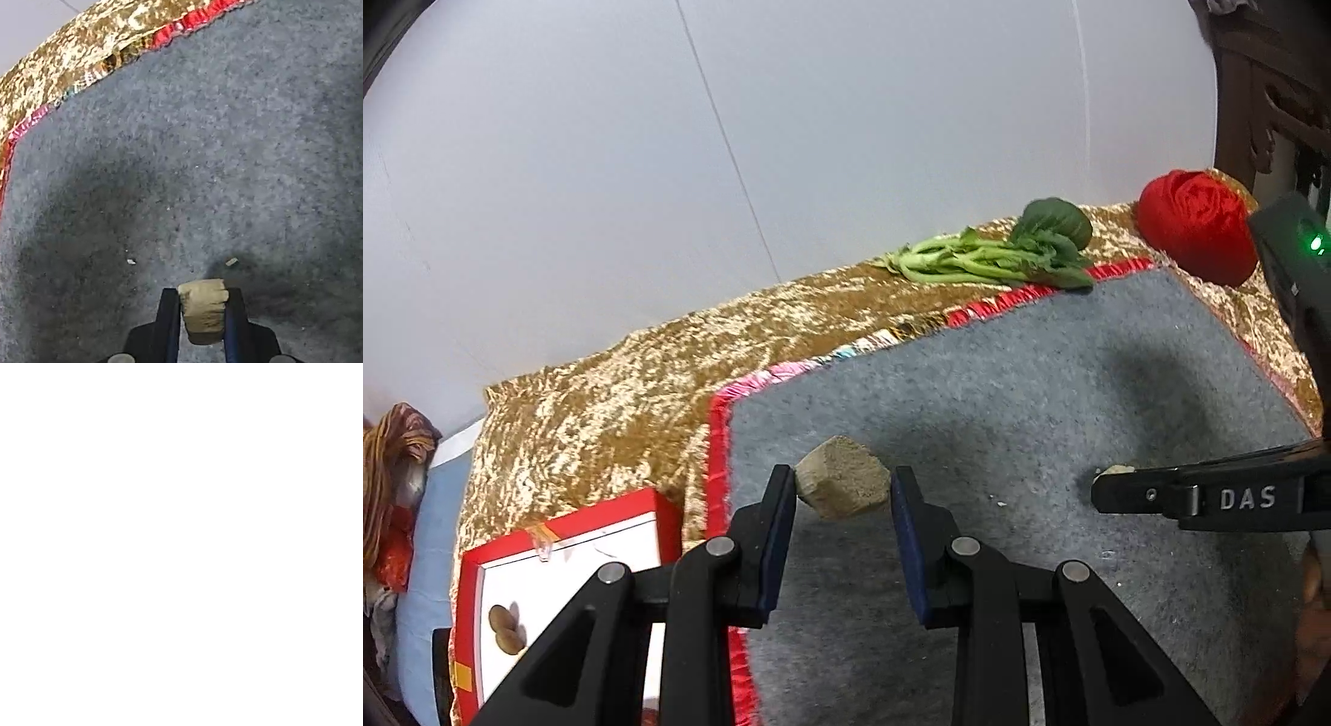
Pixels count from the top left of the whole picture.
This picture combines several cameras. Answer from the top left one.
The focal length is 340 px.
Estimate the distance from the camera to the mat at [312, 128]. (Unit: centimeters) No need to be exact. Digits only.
13
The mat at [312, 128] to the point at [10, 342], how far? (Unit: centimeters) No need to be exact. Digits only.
23
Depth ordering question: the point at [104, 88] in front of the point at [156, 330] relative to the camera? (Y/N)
N
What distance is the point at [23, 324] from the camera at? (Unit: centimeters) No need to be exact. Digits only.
20
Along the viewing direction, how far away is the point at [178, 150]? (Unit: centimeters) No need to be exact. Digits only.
17
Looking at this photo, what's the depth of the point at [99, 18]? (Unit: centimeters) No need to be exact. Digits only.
27
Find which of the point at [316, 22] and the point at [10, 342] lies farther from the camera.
point at [10, 342]
